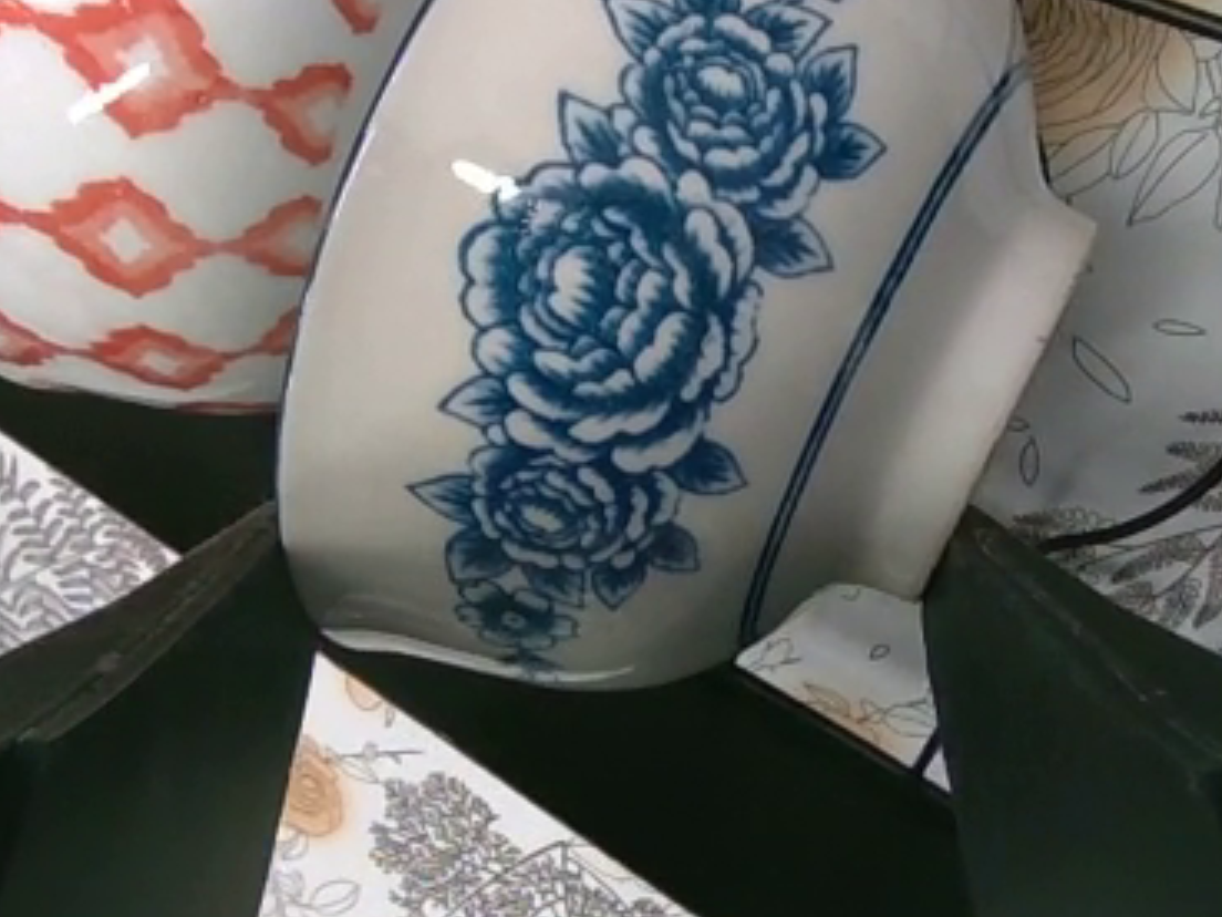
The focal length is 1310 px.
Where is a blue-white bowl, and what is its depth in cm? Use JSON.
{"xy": [695, 270], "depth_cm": 10.6}
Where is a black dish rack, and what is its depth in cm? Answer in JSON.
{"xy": [755, 812], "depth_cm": 19.7}
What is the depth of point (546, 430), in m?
0.109
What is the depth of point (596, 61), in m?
0.104
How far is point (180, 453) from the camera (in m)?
0.232
